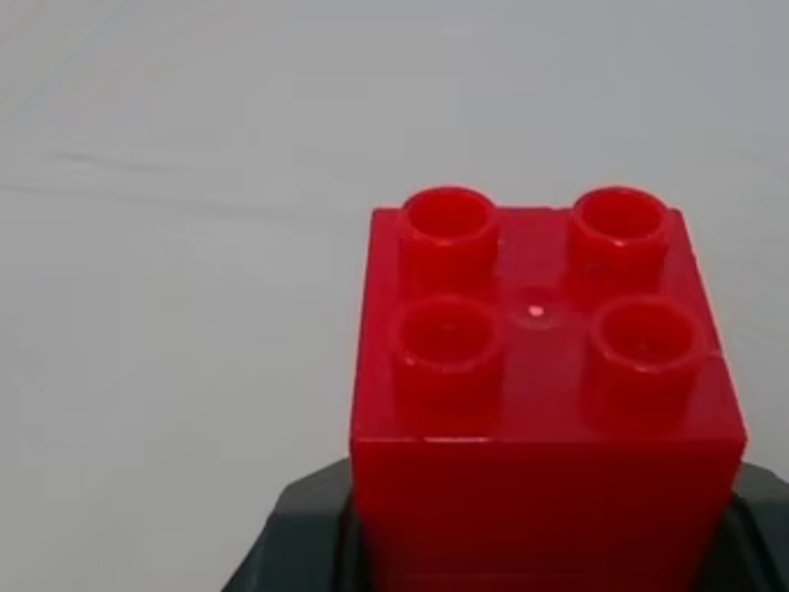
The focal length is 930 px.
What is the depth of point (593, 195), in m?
0.083
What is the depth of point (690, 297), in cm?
7.9
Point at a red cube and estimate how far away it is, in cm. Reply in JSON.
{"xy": [547, 431], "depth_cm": 7.1}
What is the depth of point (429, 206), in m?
0.082
